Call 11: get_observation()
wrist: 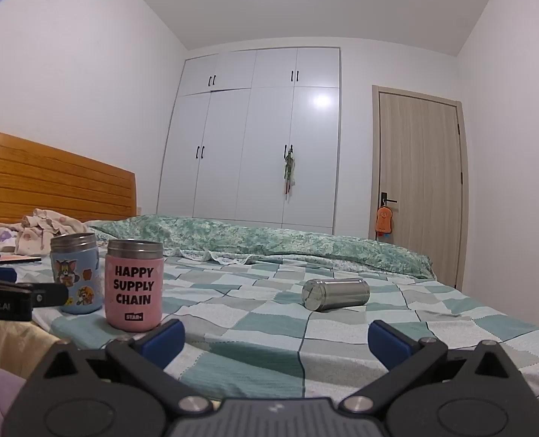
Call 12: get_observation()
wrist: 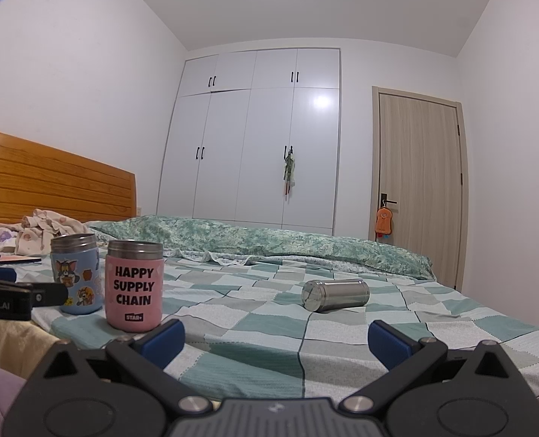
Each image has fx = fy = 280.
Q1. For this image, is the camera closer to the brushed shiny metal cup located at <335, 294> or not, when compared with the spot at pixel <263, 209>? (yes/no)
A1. yes

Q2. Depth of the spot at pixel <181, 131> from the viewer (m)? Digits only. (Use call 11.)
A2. 2.78

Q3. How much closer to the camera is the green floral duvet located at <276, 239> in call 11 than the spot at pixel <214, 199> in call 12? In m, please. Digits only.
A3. 1.37

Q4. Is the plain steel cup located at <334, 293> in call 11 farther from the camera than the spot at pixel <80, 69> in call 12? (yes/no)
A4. no

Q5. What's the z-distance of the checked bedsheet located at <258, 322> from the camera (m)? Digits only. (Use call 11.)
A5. 0.40

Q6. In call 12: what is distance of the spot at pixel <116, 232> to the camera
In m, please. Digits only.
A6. 1.37

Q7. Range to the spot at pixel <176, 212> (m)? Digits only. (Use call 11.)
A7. 2.70

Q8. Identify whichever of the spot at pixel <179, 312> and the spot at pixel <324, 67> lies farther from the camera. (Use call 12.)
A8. spot at pixel <324, 67>

